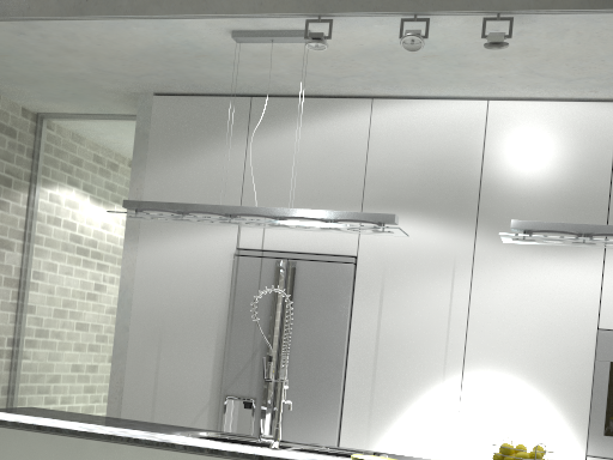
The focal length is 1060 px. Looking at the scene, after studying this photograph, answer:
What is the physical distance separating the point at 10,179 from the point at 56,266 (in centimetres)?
71

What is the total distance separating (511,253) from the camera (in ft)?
20.3

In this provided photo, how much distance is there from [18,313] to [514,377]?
363 cm

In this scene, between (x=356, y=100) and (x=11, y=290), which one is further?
(x=11, y=290)

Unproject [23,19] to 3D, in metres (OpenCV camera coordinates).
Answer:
(-1.46, -1.09, 5.48)

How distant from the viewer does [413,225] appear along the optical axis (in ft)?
20.8

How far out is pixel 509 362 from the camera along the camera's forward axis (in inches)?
240

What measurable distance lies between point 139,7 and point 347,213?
1.45 meters

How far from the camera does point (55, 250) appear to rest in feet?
25.0

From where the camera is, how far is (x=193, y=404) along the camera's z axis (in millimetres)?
6515

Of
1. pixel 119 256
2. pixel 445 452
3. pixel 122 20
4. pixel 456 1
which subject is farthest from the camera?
pixel 119 256

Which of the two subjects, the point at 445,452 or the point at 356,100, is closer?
the point at 445,452

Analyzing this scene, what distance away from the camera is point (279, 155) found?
6.60 metres

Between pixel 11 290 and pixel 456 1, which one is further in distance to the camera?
pixel 11 290

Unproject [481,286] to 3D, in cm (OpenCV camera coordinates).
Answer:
(99, 33, 619)

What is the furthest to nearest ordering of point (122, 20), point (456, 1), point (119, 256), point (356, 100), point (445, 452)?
point (119, 256)
point (356, 100)
point (445, 452)
point (122, 20)
point (456, 1)

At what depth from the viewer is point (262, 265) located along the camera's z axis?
6.49 metres

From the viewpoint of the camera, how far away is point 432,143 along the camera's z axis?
638cm

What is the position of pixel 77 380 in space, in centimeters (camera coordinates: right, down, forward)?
(-164, 107, 743)

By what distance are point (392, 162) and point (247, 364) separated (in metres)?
1.49

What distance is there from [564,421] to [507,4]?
240 cm

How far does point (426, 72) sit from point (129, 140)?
2.53 m

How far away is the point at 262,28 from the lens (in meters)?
5.34
